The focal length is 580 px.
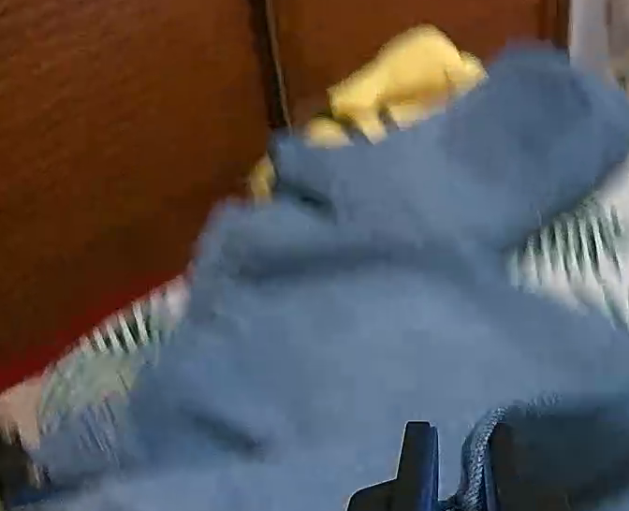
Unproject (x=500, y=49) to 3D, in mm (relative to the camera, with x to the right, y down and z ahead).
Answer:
(370, -440, 1150)

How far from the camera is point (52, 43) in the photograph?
646 millimetres

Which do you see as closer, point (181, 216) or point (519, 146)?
point (519, 146)

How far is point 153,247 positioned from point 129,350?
47.9 centimetres

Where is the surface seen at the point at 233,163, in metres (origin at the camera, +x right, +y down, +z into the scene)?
(-0.124, -0.138, 0.883)

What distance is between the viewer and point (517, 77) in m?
0.458

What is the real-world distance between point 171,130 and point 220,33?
5.84 inches

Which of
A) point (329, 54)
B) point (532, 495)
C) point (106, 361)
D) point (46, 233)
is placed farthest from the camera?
point (329, 54)

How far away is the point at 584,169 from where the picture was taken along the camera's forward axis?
426 mm

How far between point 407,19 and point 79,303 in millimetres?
699

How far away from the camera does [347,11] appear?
88.5 cm

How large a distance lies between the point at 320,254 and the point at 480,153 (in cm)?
15.9

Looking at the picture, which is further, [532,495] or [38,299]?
[38,299]

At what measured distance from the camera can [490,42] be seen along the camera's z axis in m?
1.125

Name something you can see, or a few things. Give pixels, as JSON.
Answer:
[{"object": "pants", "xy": [368, 369]}]

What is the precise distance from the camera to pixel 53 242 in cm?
74.8

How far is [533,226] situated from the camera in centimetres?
41.2

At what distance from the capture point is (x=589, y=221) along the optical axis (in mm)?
417
